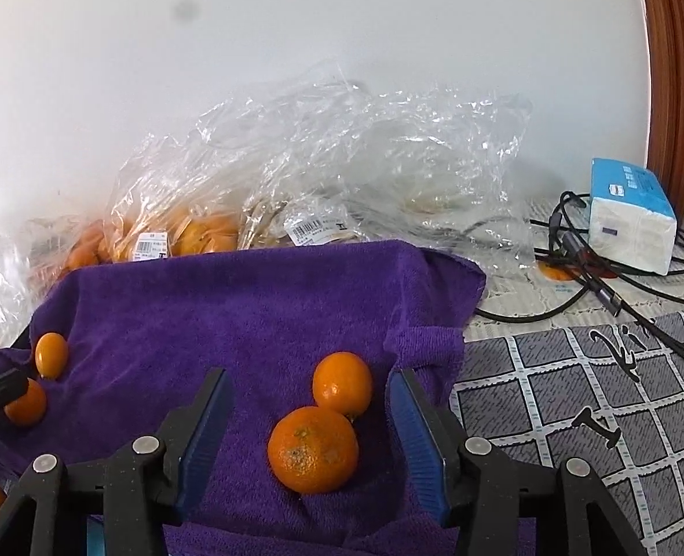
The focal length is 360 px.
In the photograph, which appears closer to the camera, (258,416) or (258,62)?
(258,416)

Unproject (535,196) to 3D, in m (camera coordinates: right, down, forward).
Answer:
(0.232, -0.097, 0.373)

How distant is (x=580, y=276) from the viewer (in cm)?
24.9

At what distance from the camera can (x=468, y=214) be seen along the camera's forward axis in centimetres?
31.4

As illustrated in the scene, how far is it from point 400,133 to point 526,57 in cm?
19.8

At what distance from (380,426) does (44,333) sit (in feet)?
0.969

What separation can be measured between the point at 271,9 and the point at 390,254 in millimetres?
291

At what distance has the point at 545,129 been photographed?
1.135 ft

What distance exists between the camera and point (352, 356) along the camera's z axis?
178 mm

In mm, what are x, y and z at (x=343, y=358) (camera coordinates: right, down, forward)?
(1, 40, 176)

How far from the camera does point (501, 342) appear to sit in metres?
0.202

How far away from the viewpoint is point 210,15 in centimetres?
29.5

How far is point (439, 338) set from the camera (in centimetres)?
15.9

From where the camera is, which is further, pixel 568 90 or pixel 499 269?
pixel 568 90

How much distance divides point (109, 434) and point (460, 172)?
0.346 metres

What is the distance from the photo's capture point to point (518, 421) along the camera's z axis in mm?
160

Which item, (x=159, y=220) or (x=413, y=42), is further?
(x=159, y=220)
